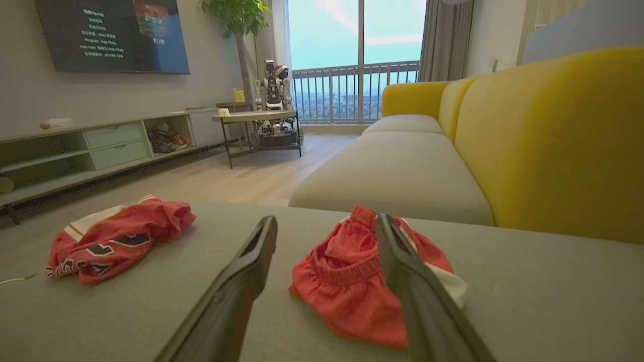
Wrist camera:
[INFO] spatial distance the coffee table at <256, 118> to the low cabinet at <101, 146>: 3.9ft.
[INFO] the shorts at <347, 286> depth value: 0.8ft.
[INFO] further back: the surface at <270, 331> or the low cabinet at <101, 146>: The low cabinet at <101, 146>.
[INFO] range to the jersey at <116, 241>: 1.2ft.
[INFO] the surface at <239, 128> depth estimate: 11.1ft.
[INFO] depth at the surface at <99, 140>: 5.8ft.
